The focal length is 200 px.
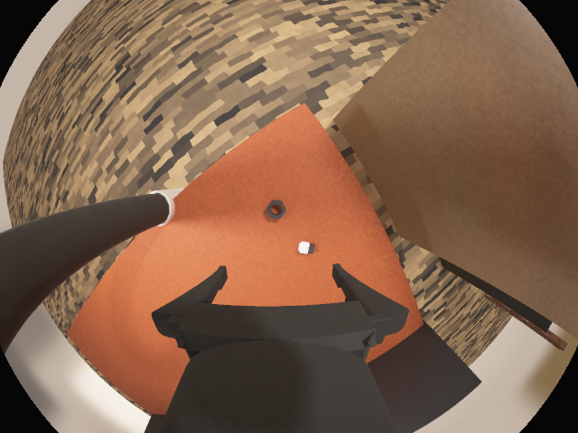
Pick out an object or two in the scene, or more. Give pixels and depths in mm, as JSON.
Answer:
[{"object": "nut", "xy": [275, 215], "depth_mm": 433}, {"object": "plug", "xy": [306, 247], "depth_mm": 449}]

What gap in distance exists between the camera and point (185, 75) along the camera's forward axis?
92.7 centimetres

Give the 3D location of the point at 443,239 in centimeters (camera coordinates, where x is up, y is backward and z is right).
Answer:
(-10.3, -68.6, 69.2)

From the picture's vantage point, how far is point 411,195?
0.78m

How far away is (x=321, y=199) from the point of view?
1.474 feet

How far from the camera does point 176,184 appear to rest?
41.41 inches

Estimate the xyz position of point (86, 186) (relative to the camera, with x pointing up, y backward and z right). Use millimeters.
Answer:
(250, -992, -1675)

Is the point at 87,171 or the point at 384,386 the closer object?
the point at 384,386

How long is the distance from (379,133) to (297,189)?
537mm

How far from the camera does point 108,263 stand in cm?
111.1

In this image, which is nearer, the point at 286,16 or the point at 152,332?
the point at 152,332

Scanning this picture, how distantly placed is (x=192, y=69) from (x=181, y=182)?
0.76 m

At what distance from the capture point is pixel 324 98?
3.316ft

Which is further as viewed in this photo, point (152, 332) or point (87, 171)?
point (87, 171)

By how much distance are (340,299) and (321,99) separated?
41.45 inches

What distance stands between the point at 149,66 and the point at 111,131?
1.830 ft

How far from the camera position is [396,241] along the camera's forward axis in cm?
118.6

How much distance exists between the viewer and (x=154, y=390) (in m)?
0.57
